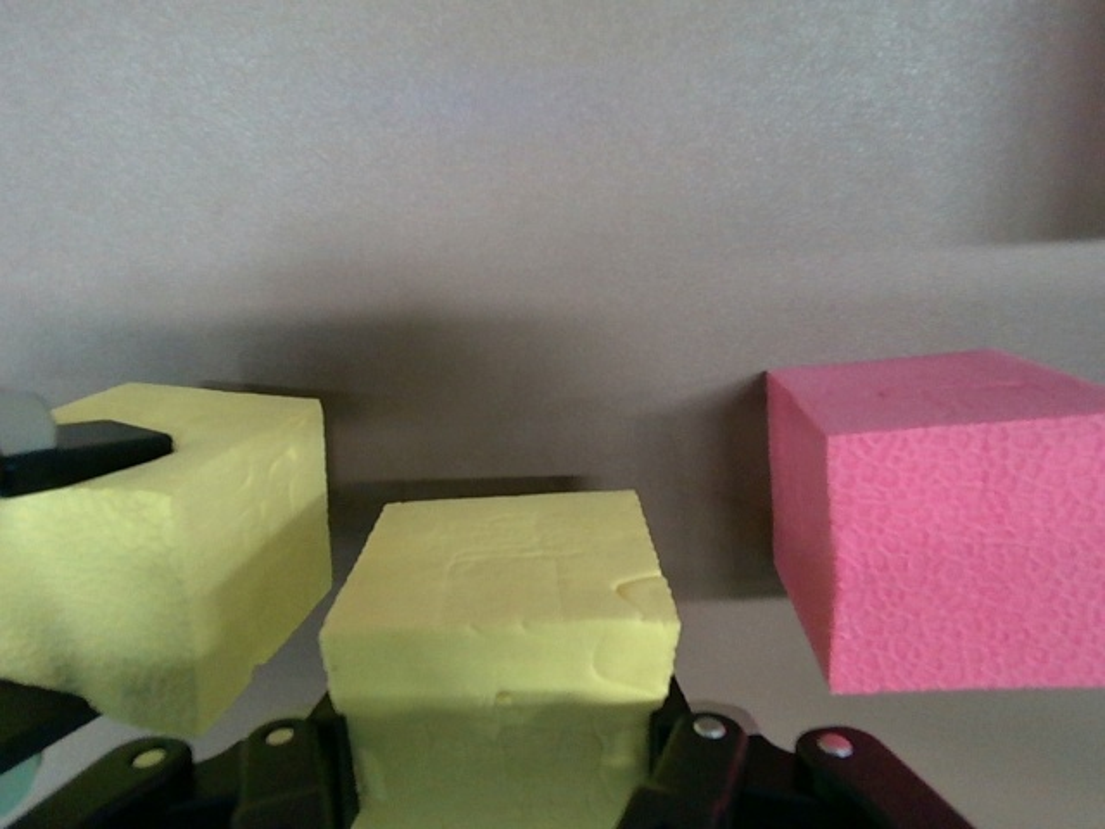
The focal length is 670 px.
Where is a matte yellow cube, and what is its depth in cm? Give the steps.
Position in the image: (501, 631)
Endpoints: (325, 660), (672, 660)
Size in the image = 672 − 325 = 347 px
True size ≈ 5.8 cm
Depth = focal length × true size / size in the image = 670 × 5.8 / 347 = 11.2 cm
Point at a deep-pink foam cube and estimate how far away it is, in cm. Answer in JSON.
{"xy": [938, 482], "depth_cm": 12.5}
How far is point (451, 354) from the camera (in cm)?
19.2
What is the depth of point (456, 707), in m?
0.11
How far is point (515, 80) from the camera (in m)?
0.17
